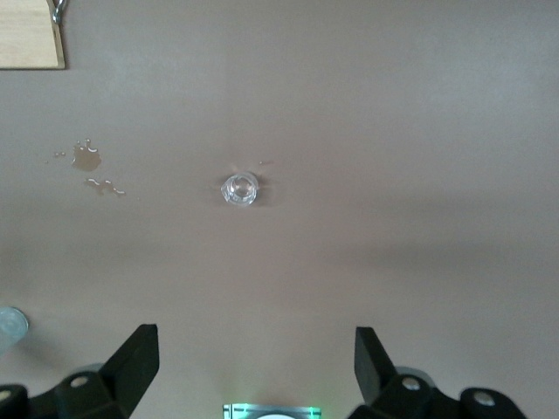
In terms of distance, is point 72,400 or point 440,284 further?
point 440,284

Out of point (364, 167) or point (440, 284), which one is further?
point (440, 284)

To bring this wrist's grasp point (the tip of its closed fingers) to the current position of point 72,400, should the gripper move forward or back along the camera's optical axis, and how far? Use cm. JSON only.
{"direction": "back", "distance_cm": 6.7}

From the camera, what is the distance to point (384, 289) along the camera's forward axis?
59.7cm

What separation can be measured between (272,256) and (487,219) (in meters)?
0.366

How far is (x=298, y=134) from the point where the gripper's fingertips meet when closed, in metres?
0.410

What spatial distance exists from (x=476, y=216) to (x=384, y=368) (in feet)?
1.733

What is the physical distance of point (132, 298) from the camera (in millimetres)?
618

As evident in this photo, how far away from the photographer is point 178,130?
1.754 feet

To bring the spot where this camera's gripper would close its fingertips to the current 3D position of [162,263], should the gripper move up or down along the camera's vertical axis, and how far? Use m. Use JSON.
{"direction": "down", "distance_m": 0.033}

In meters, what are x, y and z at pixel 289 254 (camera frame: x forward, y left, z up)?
(0.585, -0.013, -0.075)

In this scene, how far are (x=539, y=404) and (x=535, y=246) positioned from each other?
1.094 feet

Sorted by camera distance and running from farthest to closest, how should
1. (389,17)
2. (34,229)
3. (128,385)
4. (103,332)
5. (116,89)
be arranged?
1. (103,332)
2. (34,229)
3. (116,89)
4. (389,17)
5. (128,385)

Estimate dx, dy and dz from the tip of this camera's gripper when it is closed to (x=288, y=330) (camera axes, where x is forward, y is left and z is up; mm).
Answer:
(462, -24, -161)

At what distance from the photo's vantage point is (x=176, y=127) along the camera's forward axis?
53.3 centimetres

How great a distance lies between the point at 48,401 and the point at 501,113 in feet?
2.019

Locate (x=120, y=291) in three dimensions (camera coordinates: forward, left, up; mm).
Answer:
(615, 294, -148)

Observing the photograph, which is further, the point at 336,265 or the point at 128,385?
the point at 336,265

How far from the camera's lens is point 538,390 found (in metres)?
0.644

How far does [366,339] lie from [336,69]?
45.3 cm

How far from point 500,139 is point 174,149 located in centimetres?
51.4

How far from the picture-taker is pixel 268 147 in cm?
53.7

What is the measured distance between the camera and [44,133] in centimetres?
54.2

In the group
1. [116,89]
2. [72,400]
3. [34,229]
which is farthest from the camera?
[34,229]

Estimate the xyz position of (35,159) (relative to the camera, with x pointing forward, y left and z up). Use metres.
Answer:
(0.554, 0.408, 0.086)

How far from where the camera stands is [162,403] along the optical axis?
2.229ft

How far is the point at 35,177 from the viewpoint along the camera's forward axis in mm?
562
